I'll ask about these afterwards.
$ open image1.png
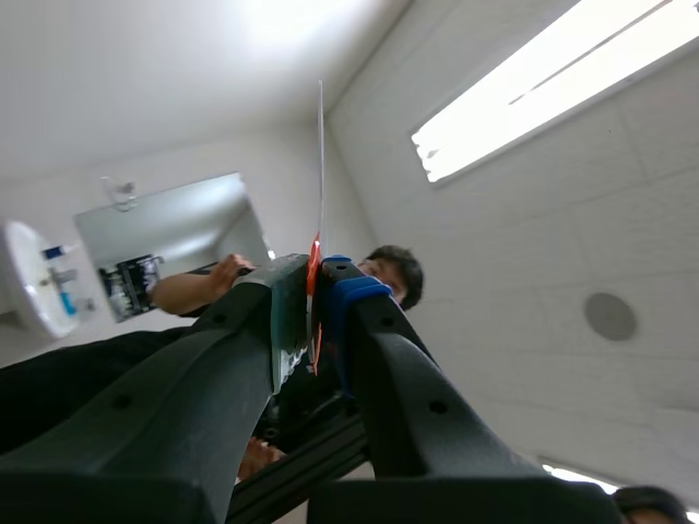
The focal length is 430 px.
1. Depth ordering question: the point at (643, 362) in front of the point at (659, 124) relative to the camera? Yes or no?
no
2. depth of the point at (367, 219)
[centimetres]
273 centimeters
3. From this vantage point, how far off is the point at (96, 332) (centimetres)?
211 centimeters
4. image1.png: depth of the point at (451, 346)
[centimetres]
248 centimeters
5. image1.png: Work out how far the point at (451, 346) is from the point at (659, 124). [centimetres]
160 centimeters
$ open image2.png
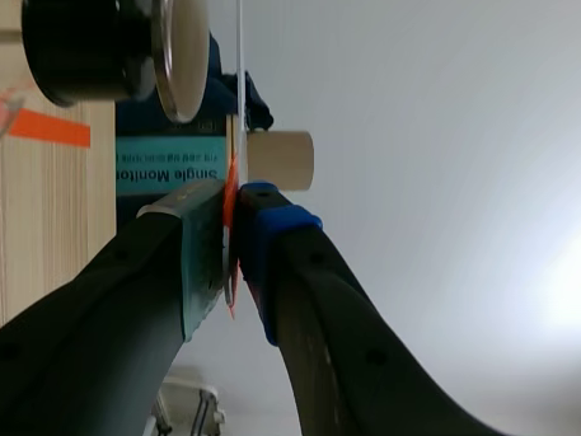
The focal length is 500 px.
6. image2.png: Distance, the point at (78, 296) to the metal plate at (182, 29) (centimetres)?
8 centimeters
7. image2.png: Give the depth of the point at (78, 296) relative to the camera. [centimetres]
8 centimeters
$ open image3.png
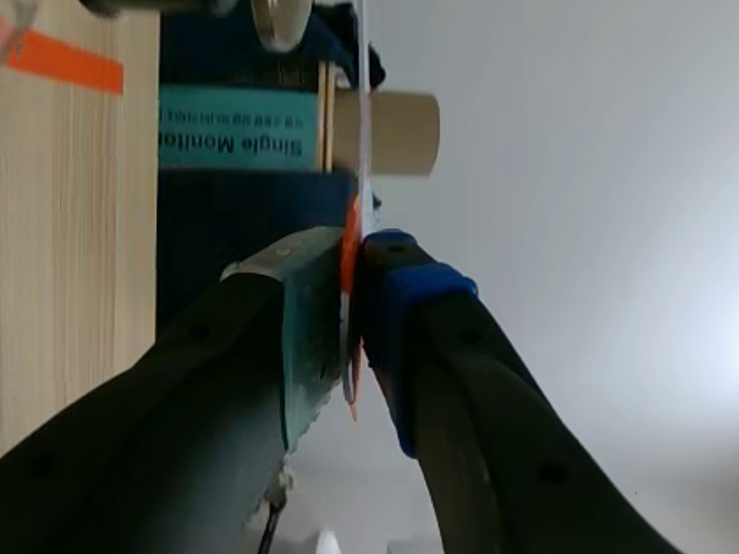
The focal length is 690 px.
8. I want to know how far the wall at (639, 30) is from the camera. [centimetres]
99 centimeters
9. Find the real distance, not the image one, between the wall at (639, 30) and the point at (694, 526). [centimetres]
200 centimeters
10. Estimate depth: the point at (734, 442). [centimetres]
205 centimeters
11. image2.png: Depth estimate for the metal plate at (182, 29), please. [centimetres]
13 centimeters
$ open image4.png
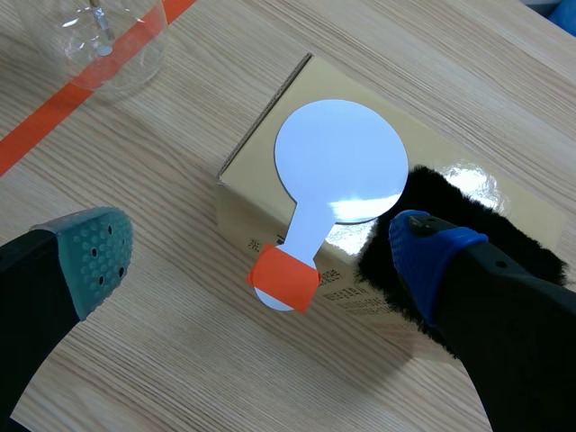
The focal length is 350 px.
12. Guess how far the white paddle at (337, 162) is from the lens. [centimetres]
18 centimeters
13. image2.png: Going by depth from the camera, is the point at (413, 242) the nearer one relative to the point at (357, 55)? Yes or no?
no
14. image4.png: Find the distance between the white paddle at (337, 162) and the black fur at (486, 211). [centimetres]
8 centimeters
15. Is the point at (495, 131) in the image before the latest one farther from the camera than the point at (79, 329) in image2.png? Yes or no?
yes
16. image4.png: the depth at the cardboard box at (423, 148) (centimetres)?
19 centimeters
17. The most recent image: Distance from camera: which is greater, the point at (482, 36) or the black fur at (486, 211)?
the point at (482, 36)
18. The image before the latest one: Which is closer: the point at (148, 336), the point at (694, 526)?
the point at (148, 336)
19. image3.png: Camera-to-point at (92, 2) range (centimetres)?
13 centimeters
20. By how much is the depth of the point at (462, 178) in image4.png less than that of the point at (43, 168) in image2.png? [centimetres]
16 centimeters
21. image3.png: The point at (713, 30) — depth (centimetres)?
97 centimeters
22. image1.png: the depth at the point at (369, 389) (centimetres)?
9 centimeters
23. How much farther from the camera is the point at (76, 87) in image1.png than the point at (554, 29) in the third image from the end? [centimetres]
57 centimeters
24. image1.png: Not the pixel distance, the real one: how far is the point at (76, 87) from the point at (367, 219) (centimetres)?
166 centimeters
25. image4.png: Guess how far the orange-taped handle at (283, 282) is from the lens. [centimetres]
16 centimeters
